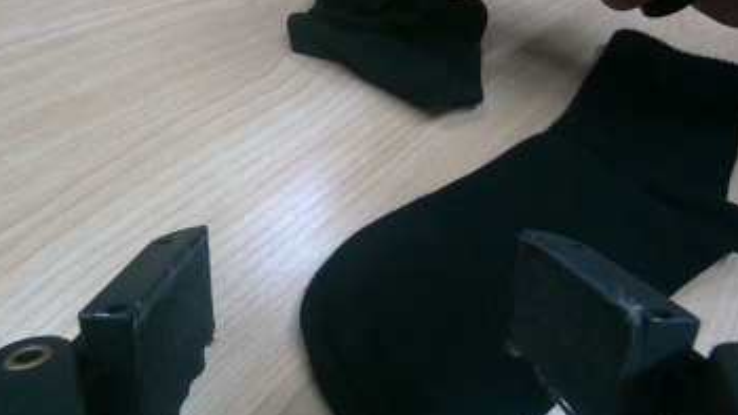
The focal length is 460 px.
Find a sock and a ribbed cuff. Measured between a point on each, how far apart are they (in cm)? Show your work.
Sock: pixel (403, 36), depth ≈ 21.7 cm
Ribbed cuff: pixel (656, 110), depth ≈ 21.7 cm
Gap in the image plane ≈ 12.6 cm
Depth gap = 21.7 - 21.7 = 0.0 cm
Total distance = √(gap in the image plane² + depth gap²) = √(12.6² + 0.0²) = 12.6 cm
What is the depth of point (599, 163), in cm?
19.5
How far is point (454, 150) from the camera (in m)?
0.20
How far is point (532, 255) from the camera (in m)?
0.09
